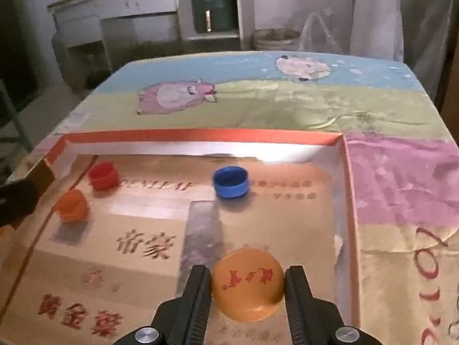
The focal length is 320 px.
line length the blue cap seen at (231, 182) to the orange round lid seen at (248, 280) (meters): 0.14
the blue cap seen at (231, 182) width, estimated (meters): 0.03
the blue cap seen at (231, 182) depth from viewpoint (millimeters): 256
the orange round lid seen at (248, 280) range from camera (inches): 5
